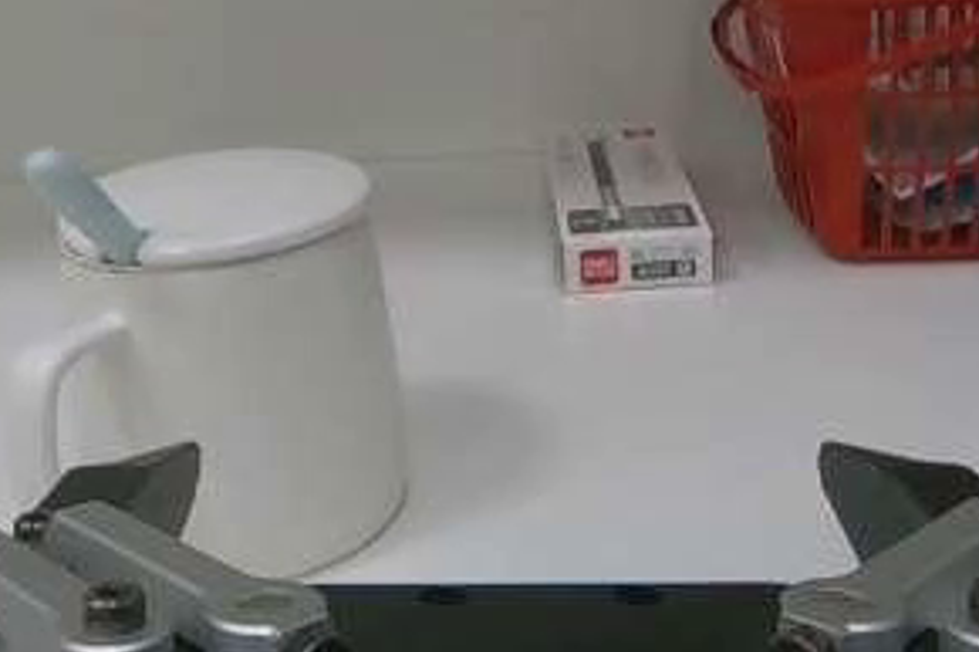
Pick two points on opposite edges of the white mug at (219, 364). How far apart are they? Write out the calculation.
Real size ≈ 10.0 cm
Edge pixels: (15, 364), (393, 364)
Size in pixels = 393 - 15 = 378 px
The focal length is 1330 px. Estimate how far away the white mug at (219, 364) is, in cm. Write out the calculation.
Depth = focal length * real size / size in pixels = 1330 * 10.0 / 378 = 35.2 cm
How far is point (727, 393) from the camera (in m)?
0.430
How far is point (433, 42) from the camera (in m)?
0.673
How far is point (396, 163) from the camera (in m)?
0.683
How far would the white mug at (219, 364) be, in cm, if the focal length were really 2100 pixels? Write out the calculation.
Depth = focal length * real size / size in pixels = 2100 * 10.0 / 378 = 55.6 cm
